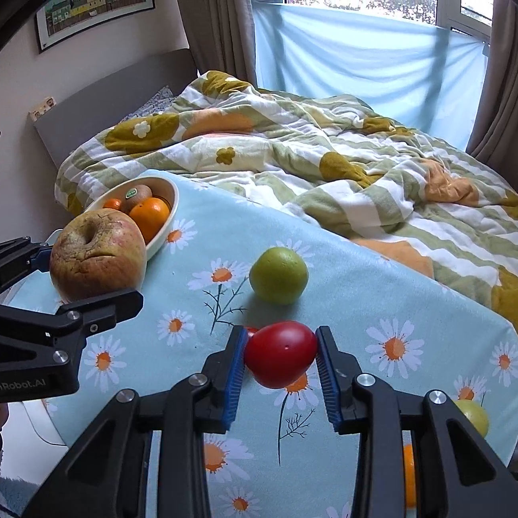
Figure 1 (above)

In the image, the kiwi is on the left.
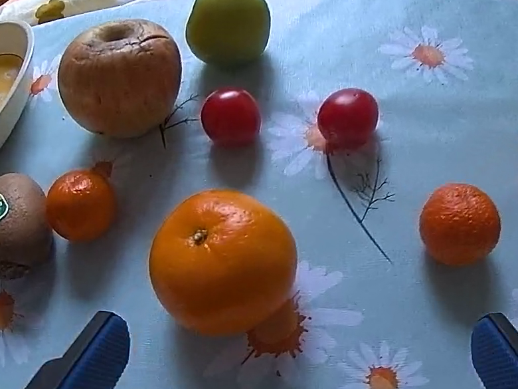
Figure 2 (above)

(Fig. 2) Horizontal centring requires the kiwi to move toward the right.
